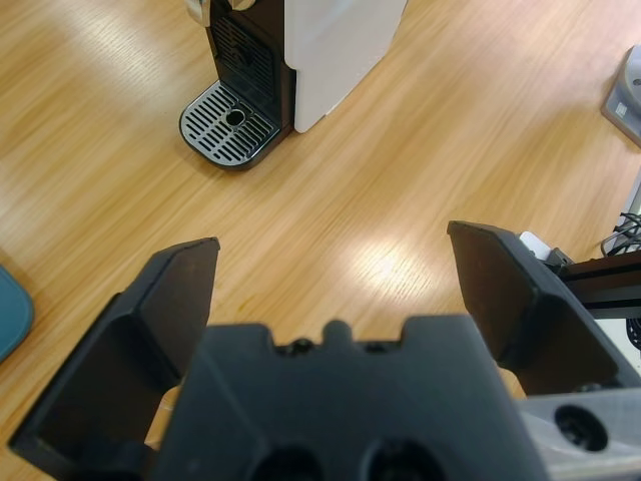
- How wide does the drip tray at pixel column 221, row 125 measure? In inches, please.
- 3.3 inches
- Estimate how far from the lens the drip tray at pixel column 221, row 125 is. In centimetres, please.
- 29.7 centimetres
